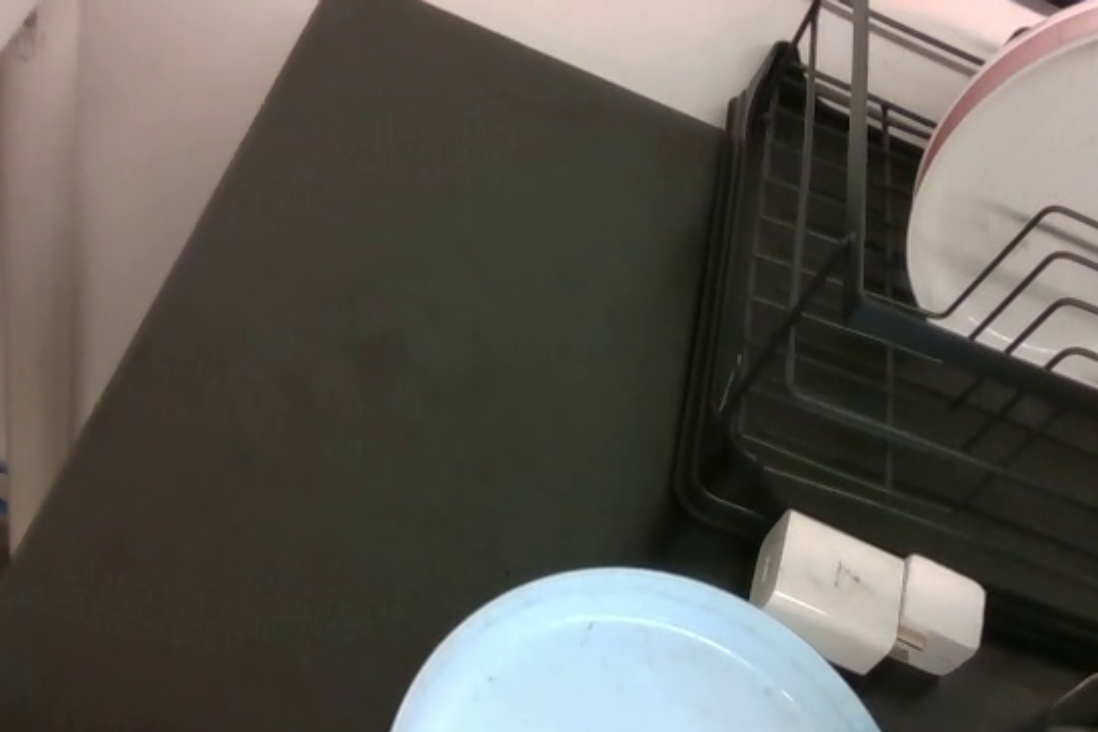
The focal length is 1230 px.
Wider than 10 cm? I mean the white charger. no
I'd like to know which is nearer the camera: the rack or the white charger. the white charger
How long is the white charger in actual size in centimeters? 9.3 cm
